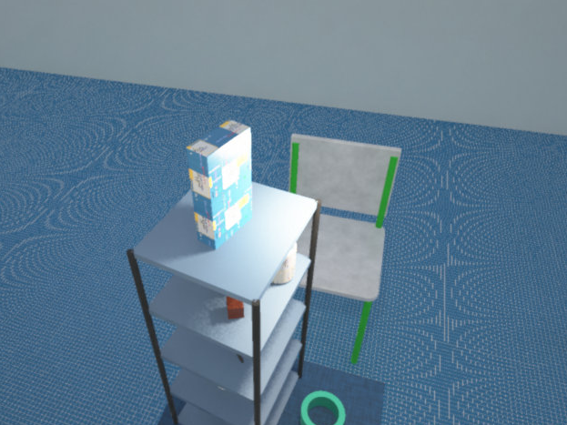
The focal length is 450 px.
[request] which is nearer, the box at (x=221, y=182) or the spot at pixel (x=217, y=404)
a: the spot at pixel (x=217, y=404)
b: the box at (x=221, y=182)
[reply] b: the box at (x=221, y=182)
[request] What's the distance to the block at (x=235, y=308) from the camera position?
a: 128.1 inches
b: 63.0 inches
c: 31.0 inches
[reply] c: 31.0 inches
[request] Compute the depth of the spot at pixel (x=179, y=419) in camera coordinates.
a: 43.7 inches
b: 80.8 inches
c: 23.6 inches
[reply] a: 43.7 inches
[request] How much further from the camera does the spot at pixel (x=420, y=274) appear to be than the spot at pixel (x=291, y=384)?
a: 23.8 inches
b: 48.0 inches
c: 11.8 inches
[reply] b: 48.0 inches
[request] Seen from the camera, which is farther off, the spot at pixel (x=292, y=375) or the spot at pixel (x=143, y=279)?
a: the spot at pixel (x=143, y=279)
b: the spot at pixel (x=292, y=375)
[reply] a: the spot at pixel (x=143, y=279)
[request] How far does the camera sit from the spot at pixel (x=359, y=288)?
a: 213.5 inches
b: 68.3 inches
c: 99.9 inches
d: 146.1 inches
[reply] b: 68.3 inches
[request] Quick check: how far is the box at (x=221, y=182) from the block at (x=235, y=308)?
a: 21.0 inches
b: 9.7 inches
c: 14.3 inches
d: 6.6 inches
[reply] b: 9.7 inches
[request] What is the Euclidean distance between the spot at pixel (x=359, y=288) and the spot at pixel (x=179, y=419)?
a: 12.1 inches
b: 7.3 inches
c: 33.6 inches
d: 20.2 inches
[reply] c: 33.6 inches
